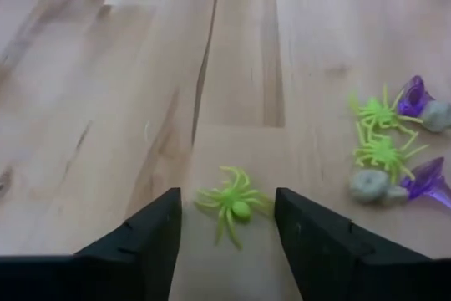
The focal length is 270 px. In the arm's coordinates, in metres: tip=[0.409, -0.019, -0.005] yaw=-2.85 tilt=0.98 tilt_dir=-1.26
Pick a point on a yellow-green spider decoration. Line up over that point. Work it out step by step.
Yellow-green spider decoration: at (230, 203)
Going straight down, the gripper lands at: (230, 202)
Error right in the image: about 0.000 m
Error up in the image: about 0.000 m
Image right, in the arm's axes = (cos(yaw), sin(yaw)) = (cos(-2.85), sin(-2.85)) = (-0.958, -0.287)
Image up, in the arm's axes = (-sin(yaw), cos(yaw)) = (0.287, -0.958)
Move = error right * image right + error up * image up = 0.000 * (-0.958, -0.287) + 0.000 * (0.287, -0.958) = (0.000, 0.000) m
Target = tip + move = (0.409, -0.019) + (0.000, 0.000) = (0.409, -0.019) m
Distance to move = sqrt(0.000^2 + 0.000^2) = 0.000 m
Already lined up (within 0.02 m)? 0.000 < 0.02, so yes
